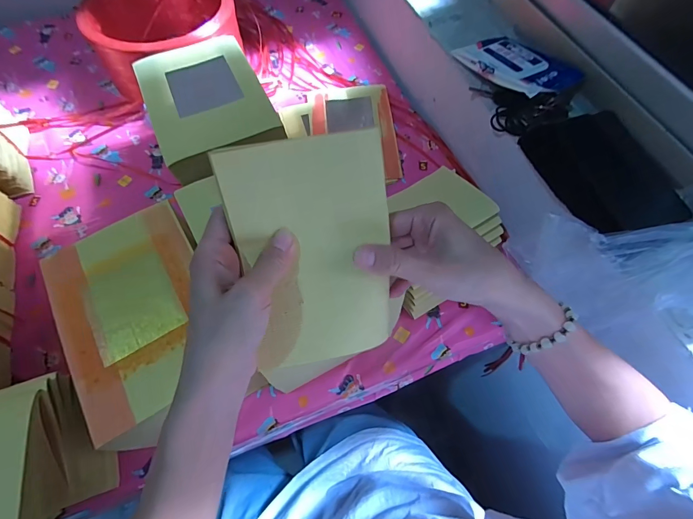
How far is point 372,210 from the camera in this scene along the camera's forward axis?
26.5cm

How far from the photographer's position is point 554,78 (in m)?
0.47

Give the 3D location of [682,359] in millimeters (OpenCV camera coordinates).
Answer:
(347, 103, 360)

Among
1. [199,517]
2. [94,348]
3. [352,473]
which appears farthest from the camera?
[352,473]

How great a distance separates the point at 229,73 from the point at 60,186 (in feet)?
1.15

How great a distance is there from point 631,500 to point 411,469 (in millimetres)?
323

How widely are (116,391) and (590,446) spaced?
0.46 meters

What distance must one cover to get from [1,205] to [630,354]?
0.88 m

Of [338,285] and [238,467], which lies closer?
[338,285]

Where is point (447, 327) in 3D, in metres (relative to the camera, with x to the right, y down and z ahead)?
(0.144, 0.098, 0.498)

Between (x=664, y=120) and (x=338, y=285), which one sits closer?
(x=338, y=285)

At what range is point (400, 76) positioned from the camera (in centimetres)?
73.3

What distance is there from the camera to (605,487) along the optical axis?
0.28 m

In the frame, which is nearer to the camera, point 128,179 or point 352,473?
point 352,473

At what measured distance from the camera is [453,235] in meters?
0.26

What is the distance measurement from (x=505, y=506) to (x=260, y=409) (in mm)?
842

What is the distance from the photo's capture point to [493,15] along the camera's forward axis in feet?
1.90

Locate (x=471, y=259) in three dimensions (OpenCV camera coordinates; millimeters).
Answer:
(89, 0, 249)

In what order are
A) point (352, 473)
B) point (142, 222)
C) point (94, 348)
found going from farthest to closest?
point (352, 473), point (142, 222), point (94, 348)

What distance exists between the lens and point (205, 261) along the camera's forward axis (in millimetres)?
229

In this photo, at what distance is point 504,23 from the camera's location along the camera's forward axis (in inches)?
22.35

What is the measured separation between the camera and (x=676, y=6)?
29.05 inches

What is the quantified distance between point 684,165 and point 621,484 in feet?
1.15
